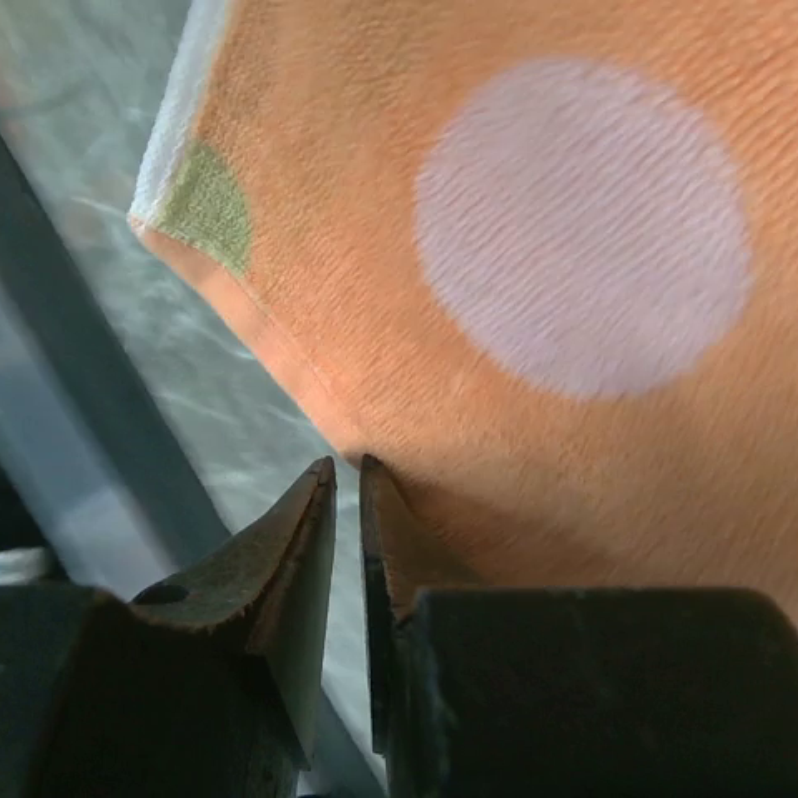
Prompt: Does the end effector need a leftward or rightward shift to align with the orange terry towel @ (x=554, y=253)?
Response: right

